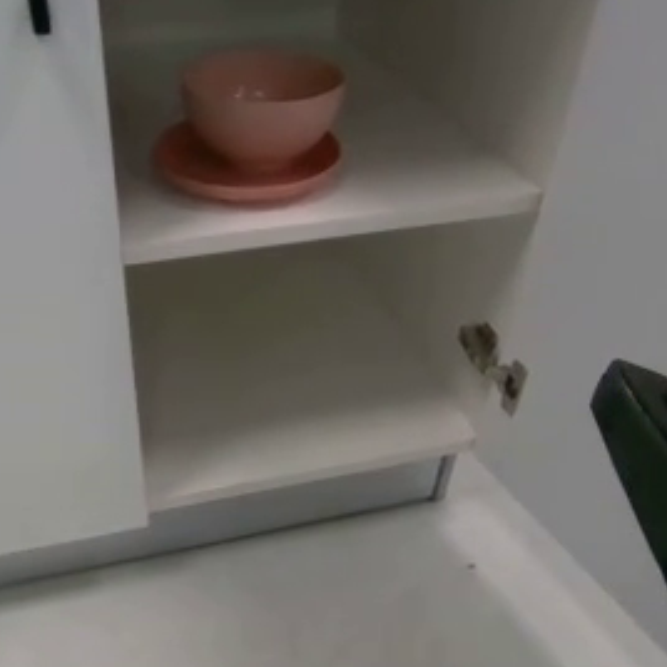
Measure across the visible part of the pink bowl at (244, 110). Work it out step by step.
Real span ≈ 12.8 cm
Edge pixels: (185, 110), (337, 110)
Span in the image = 337 - 185 = 152 px
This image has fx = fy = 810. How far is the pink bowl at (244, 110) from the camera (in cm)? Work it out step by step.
Depth = focal length * real span / span in the image = 810 * 12.8 / 152 = 68.2 cm
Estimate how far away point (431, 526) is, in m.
0.919
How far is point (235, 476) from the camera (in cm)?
83.6
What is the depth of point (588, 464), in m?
0.726
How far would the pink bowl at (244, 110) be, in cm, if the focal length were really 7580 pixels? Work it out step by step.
Depth = focal length * real span / span in the image = 7580 * 12.8 / 152 = 638.3 cm
